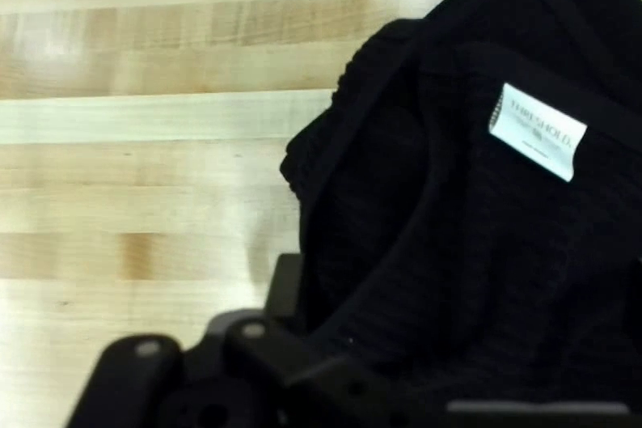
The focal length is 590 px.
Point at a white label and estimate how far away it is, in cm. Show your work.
Location: (531, 125)
Edge pixels: (495, 110), (574, 152)
Size in the image = √((574 - 495)² + (152 - 110)²) = 89 px
Actual size ≈ 3.7 cm
Depth = focal length × actual size / size in the image = 590 × 3.7 / 89 = 24.5 cm
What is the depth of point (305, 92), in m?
0.32
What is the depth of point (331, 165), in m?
0.27
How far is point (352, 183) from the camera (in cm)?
27.5
